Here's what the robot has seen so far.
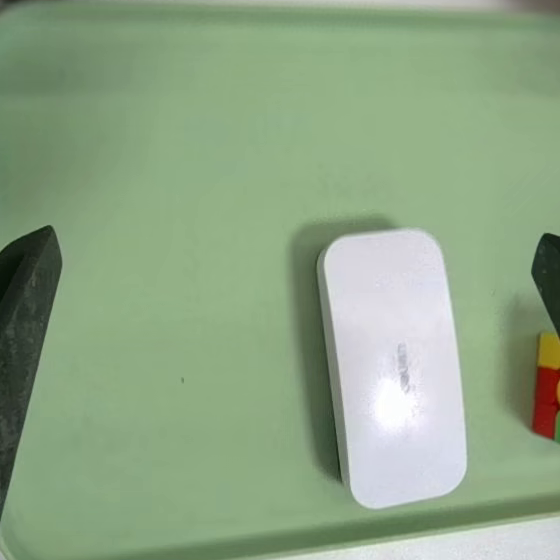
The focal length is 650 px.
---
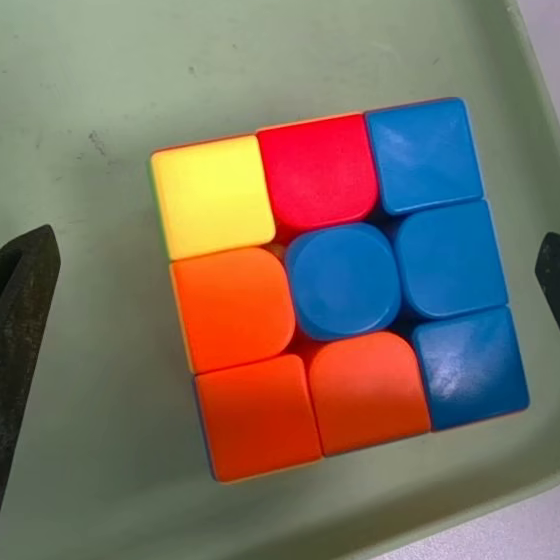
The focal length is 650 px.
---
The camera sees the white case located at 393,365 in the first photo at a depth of 300 millimeters.
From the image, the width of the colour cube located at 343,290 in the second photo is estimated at 55 millimeters.
